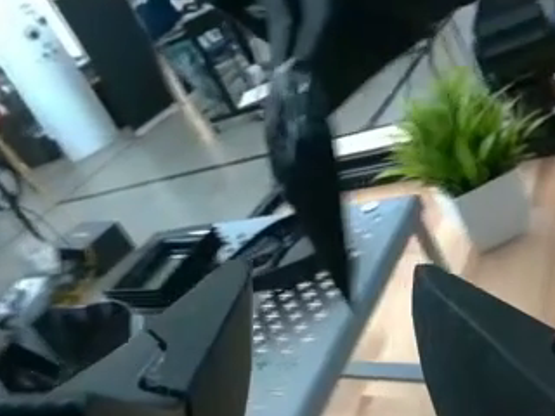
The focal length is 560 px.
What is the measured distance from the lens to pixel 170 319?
7.9 centimetres

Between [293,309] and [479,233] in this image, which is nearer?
[293,309]

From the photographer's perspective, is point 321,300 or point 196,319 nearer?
point 196,319

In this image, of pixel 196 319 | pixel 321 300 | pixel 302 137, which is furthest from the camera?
pixel 321 300

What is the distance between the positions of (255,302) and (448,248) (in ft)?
0.923

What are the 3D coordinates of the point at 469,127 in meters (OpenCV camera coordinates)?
(0.159, -0.067, 0.459)

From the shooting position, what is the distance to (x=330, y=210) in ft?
0.646

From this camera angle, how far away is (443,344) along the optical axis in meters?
0.089

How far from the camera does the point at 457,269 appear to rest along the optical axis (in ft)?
1.642

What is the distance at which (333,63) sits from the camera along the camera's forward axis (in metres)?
0.219

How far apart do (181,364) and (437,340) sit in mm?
45

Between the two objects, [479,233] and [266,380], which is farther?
[479,233]

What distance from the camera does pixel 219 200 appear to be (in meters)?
3.388

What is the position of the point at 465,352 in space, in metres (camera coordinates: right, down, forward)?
(0.027, 0.021, 0.082)

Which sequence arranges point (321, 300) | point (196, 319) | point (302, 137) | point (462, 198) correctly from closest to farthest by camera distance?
1. point (196, 319)
2. point (302, 137)
3. point (321, 300)
4. point (462, 198)

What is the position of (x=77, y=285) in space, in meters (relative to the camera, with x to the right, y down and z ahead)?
(-1.148, 0.442, 3.254)

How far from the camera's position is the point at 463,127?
0.459 m

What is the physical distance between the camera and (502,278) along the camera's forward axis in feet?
1.533

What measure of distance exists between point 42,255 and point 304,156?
358.6 cm

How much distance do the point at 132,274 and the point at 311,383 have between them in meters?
0.172

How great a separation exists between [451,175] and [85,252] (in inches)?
120.47

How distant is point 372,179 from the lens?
73.5 centimetres

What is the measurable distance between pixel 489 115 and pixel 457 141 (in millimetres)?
35
